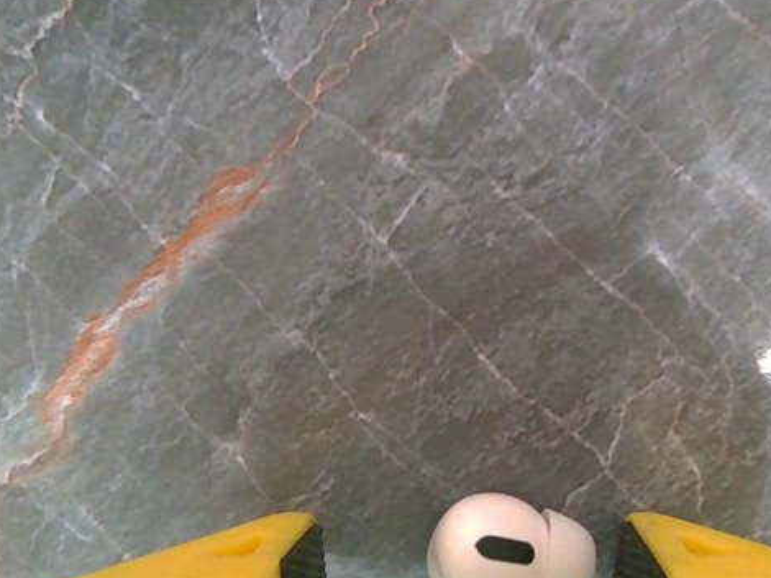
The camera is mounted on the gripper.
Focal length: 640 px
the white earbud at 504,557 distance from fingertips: 0.013 metres
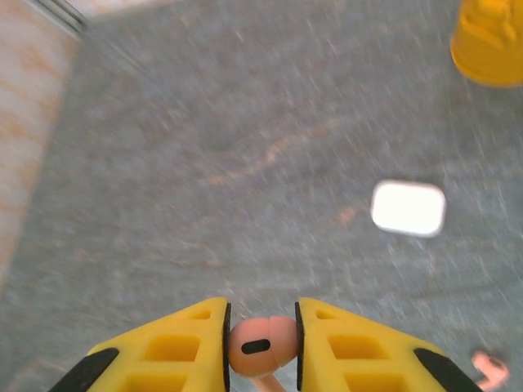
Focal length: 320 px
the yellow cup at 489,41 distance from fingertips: 0.283 metres
